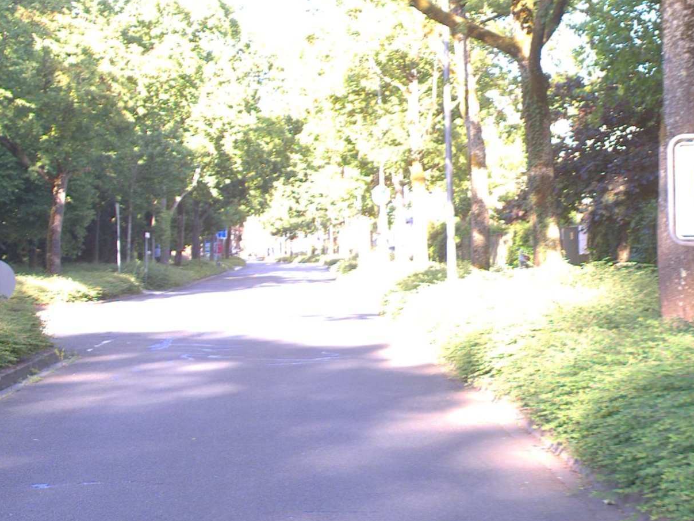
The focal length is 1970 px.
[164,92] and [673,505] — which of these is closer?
[673,505]

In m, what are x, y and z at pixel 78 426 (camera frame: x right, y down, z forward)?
(-2.32, 1.42, 17.11)

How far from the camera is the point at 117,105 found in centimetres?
6047

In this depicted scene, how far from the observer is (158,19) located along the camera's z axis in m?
64.2

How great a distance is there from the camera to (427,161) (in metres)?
57.8

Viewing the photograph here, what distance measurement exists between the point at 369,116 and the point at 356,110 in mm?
549

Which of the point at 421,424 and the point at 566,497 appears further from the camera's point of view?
the point at 421,424

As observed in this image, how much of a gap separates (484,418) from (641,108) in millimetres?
28472

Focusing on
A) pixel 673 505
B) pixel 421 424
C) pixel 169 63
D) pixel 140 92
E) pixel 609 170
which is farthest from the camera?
pixel 169 63

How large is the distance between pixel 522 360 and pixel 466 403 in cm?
141

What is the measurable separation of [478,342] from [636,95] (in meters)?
26.8

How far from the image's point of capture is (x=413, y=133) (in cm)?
5812

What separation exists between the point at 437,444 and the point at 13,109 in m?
46.1

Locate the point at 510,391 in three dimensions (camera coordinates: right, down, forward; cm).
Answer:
(153, 123, 1850)

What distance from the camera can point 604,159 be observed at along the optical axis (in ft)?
154

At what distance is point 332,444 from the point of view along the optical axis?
1542 centimetres

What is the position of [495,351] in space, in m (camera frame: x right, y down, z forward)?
(1.56, 0.95, 20.61)

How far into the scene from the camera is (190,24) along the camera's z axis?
2576 inches

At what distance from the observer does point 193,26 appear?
64548 millimetres

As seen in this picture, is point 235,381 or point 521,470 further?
point 235,381

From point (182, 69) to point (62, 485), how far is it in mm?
50611

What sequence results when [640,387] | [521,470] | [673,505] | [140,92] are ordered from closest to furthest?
[673,505]
[640,387]
[521,470]
[140,92]

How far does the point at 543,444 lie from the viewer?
15421mm
